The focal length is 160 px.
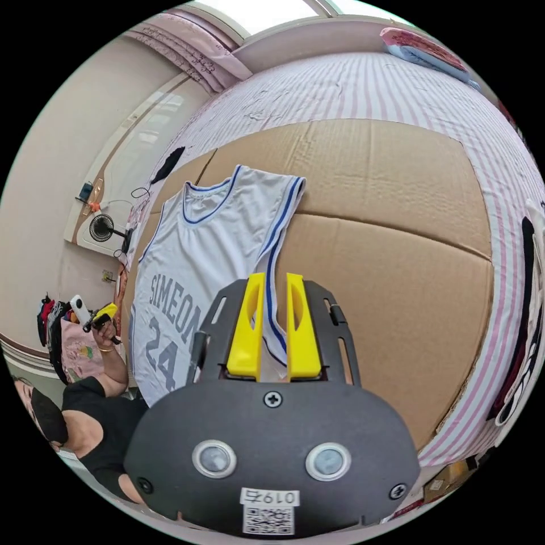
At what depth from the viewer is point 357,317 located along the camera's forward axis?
0.15m

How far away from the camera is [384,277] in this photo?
0.14m

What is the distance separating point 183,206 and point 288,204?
334 millimetres

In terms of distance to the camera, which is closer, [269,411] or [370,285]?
[269,411]

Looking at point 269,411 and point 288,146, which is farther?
point 288,146

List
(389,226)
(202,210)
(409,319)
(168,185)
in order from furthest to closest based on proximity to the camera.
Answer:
(168,185)
(202,210)
(389,226)
(409,319)

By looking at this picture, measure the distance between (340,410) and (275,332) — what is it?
0.14 m

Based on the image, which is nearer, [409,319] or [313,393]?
[313,393]

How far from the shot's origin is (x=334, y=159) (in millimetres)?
195

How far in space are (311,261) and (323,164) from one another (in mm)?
156

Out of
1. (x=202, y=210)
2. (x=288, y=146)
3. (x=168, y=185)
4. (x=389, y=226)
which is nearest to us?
(x=389, y=226)

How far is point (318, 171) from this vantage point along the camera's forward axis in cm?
20.5

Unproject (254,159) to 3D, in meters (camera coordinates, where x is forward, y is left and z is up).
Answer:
(0.281, 0.041, 0.246)

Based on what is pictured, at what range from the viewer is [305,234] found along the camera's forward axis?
0.20 metres

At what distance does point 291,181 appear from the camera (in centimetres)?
20.6

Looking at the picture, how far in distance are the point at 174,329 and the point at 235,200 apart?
0.964 feet

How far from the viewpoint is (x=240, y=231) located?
248 millimetres

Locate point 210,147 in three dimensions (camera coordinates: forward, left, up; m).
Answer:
(0.484, 0.253, 0.517)

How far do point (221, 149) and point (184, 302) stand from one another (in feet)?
1.47

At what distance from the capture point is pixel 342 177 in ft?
0.61

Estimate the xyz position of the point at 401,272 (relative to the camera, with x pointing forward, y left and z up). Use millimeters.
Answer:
(137, -133, 5)

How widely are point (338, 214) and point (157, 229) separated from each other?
0.56 meters

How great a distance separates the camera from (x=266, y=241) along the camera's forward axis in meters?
0.21
